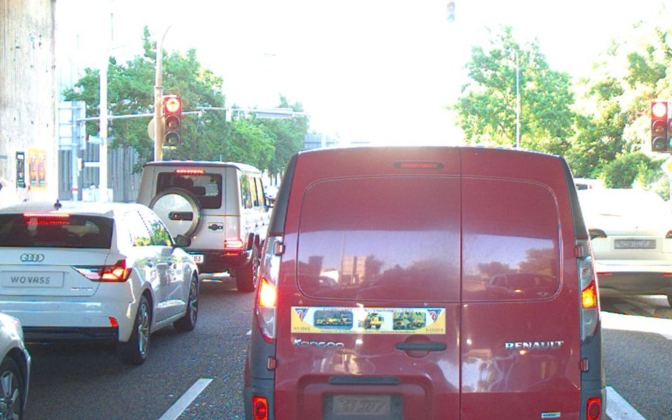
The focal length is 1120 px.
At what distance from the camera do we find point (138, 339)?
33.2 ft

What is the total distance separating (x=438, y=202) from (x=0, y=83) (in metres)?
14.0

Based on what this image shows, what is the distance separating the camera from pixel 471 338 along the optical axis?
5.05 meters

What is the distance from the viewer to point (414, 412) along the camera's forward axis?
197 inches

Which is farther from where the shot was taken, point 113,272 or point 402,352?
point 113,272

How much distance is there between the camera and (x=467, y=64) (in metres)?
75.8

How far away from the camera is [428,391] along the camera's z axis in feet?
16.5

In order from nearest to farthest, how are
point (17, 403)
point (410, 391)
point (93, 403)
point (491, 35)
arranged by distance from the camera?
point (410, 391) → point (17, 403) → point (93, 403) → point (491, 35)

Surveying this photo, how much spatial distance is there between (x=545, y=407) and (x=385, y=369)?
77cm

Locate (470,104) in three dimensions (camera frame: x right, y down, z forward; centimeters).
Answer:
(891, -668, 7370)

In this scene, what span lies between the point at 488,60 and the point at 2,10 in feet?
188

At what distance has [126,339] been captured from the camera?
996 centimetres

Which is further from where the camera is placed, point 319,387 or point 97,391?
point 97,391

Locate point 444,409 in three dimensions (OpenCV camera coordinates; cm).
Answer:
(49, 86, 505)

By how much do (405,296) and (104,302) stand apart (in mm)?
5376

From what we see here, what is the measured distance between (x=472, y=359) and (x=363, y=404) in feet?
1.72

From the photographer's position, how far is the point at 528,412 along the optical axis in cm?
504

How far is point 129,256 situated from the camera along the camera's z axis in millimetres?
10160

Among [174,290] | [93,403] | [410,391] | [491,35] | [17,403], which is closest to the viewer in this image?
[410,391]

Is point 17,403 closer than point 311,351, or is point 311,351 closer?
point 311,351

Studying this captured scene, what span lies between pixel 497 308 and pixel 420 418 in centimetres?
59

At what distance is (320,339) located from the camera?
5.10 meters

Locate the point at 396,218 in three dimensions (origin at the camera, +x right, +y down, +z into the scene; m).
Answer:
(0.28, 0.04, 5.10)
